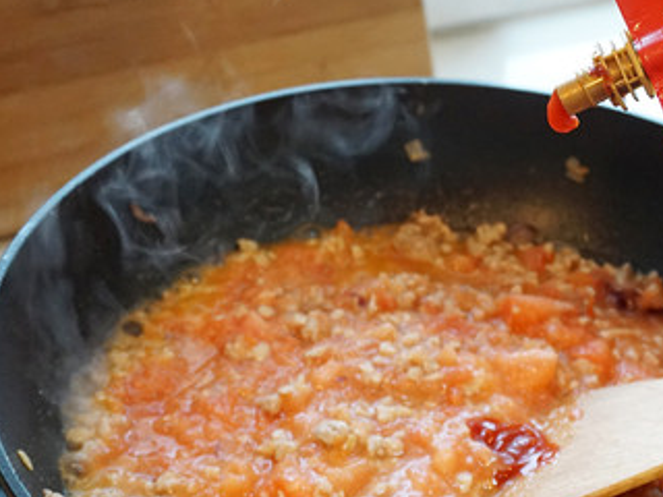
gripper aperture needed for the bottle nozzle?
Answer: Approx. 1.4 centimetres
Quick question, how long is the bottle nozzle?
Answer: Approx. 3.2 centimetres
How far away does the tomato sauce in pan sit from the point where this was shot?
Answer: Approx. 57.8 centimetres
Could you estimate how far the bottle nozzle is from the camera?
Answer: Approx. 50.9 centimetres
